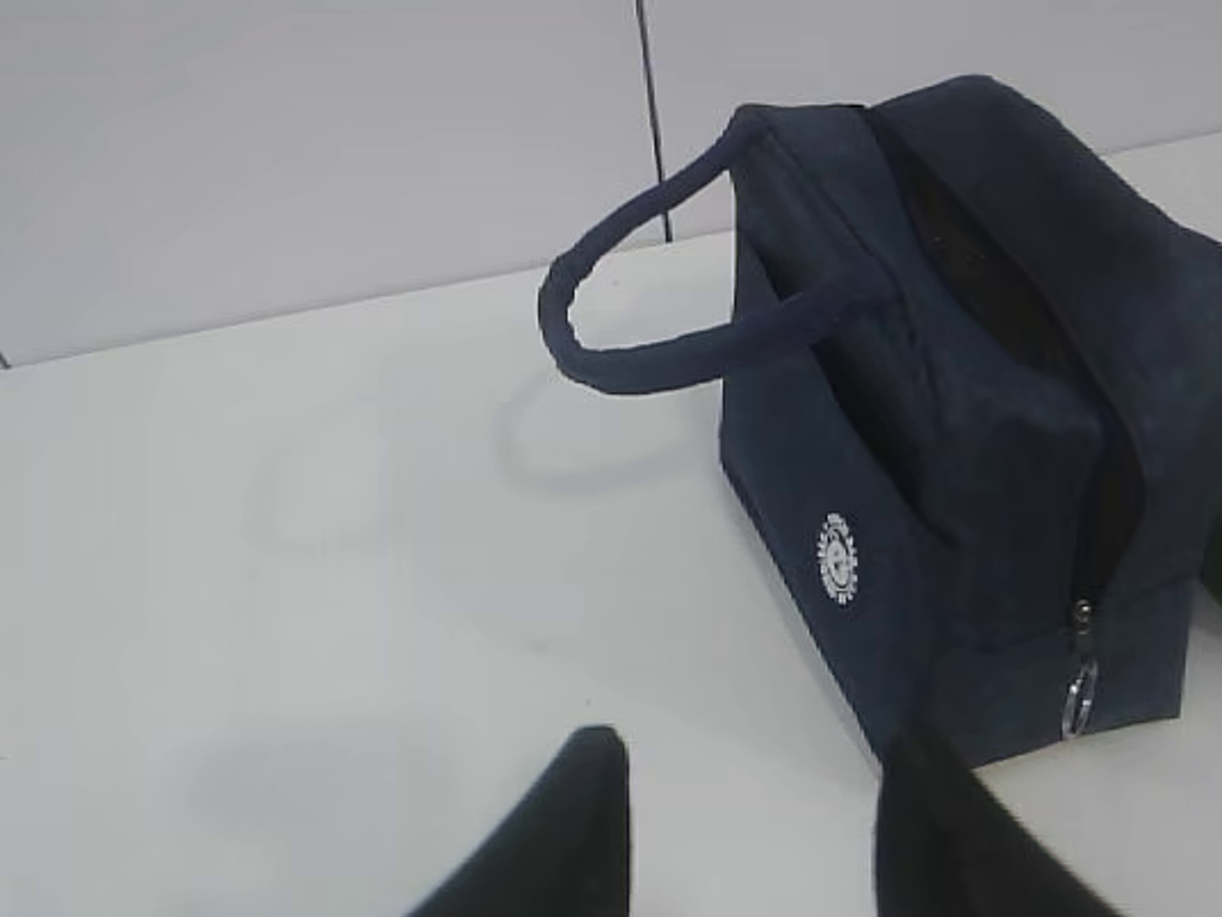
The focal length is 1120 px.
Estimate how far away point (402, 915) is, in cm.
40.7
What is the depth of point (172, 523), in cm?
55.8
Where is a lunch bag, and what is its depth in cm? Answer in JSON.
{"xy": [981, 354], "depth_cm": 34.2}
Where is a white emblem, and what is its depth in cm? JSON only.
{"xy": [833, 546], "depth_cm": 43.1}
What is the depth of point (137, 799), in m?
0.449
